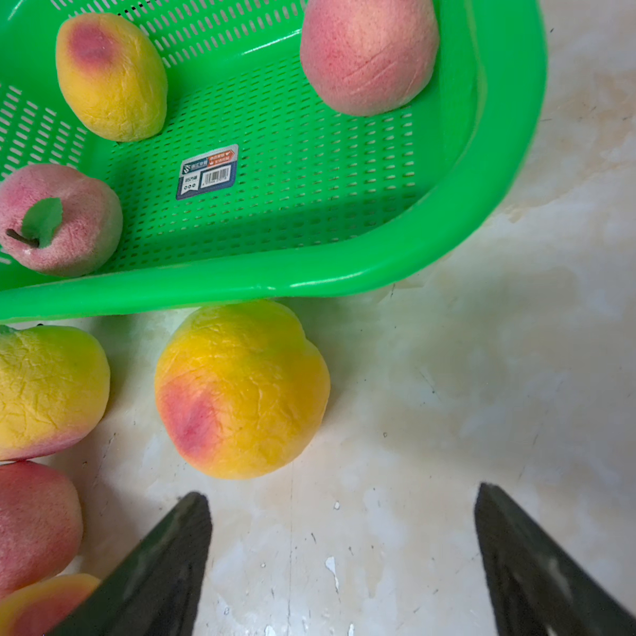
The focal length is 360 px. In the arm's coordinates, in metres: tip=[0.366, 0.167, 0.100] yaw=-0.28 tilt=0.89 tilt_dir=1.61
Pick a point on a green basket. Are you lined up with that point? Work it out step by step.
Green basket: at (354, 197)
Spot straight below the gripper: (408, 487)
Offset right in the image: about -0.024 m
Offset up in the image: about 0.154 m
Image right, in the arm's axes = (cos(yaw), sin(yaw)) = (cos(-0.28), sin(-0.28)) = (0.961, -0.276)
Image up, in the arm's axes = (-sin(yaw), cos(yaw)) = (0.276, 0.961)
Move = offset right * image right + offset up * image up = -0.024 * (0.961, -0.276) + 0.154 * (0.276, 0.961) = (0.019, 0.155) m
Goal = tip + move = (0.366, 0.167) + (0.019, 0.155) = (0.385, 0.322) m
Distance to move = sqrt(0.019^2 + 0.155^2) = 0.156 m
Lined up (within 0.02 m)? 0.156 >= 0.02, so no
